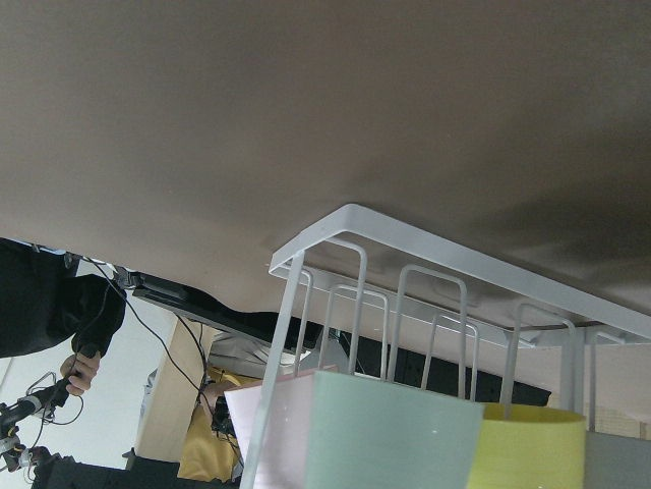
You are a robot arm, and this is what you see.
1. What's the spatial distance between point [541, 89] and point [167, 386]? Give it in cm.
112.0 cm
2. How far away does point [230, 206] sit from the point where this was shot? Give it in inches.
10.6 in
